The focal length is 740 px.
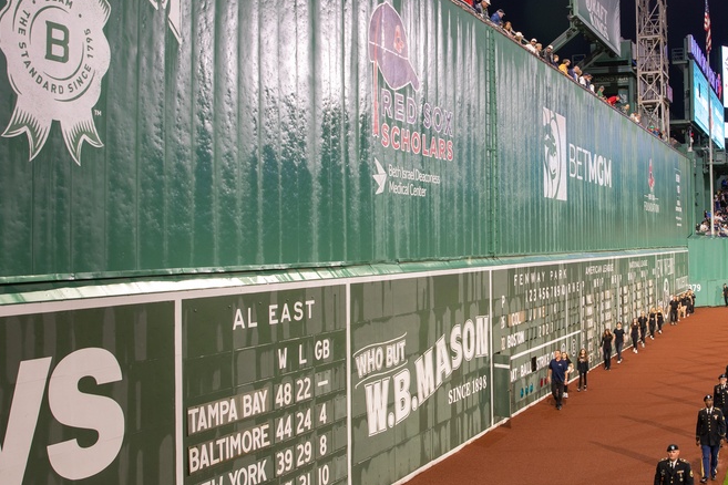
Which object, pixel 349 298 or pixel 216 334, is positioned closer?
pixel 216 334

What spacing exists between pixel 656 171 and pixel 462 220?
23887 mm

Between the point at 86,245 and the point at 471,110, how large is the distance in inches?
411

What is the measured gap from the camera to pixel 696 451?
13.7 meters

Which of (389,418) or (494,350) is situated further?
(494,350)

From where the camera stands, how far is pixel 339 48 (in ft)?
38.0

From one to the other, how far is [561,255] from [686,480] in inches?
526

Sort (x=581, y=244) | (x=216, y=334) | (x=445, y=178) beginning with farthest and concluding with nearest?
(x=581, y=244) > (x=445, y=178) > (x=216, y=334)

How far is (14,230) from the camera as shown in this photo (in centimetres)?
702

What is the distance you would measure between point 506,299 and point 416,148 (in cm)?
511

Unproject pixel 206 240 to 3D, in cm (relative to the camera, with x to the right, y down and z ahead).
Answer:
(-186, -2, 908)

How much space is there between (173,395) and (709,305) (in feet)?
147

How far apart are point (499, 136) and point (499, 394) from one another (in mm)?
6087

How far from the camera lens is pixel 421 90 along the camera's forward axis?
46.3 feet

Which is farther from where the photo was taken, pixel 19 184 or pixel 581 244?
pixel 581 244

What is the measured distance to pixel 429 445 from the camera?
13549mm

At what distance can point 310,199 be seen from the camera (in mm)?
10908

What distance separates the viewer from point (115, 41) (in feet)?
26.2

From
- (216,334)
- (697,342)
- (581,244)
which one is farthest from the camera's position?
(697,342)

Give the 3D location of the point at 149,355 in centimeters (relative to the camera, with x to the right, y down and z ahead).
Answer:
(-224, 119, 799)

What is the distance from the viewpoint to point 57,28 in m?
7.40

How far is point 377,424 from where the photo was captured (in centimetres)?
1191

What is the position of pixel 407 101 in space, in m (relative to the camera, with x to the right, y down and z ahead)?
(0.80, -2.56, 13.55)
